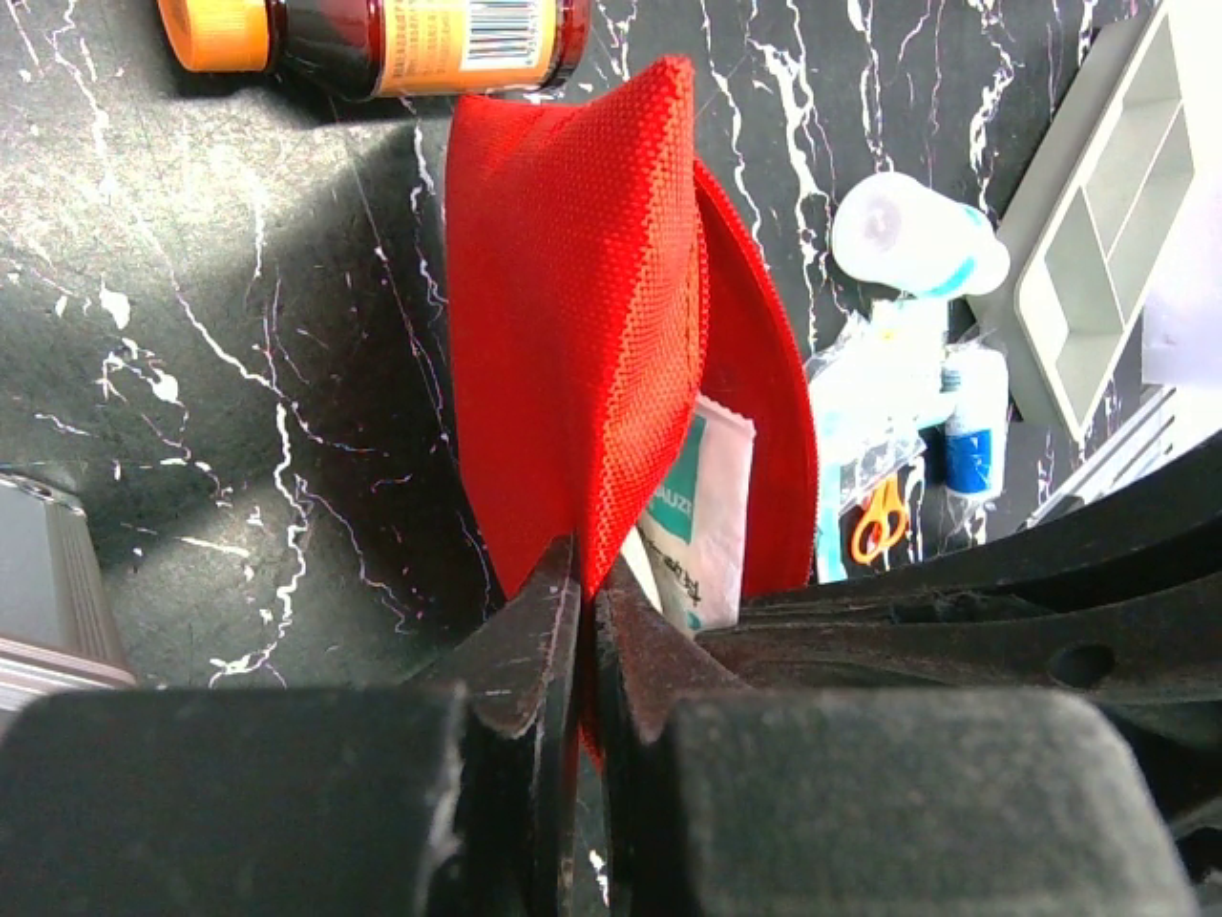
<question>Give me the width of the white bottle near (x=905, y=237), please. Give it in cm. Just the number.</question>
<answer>4.2</answer>
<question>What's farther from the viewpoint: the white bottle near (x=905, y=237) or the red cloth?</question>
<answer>white bottle</answer>
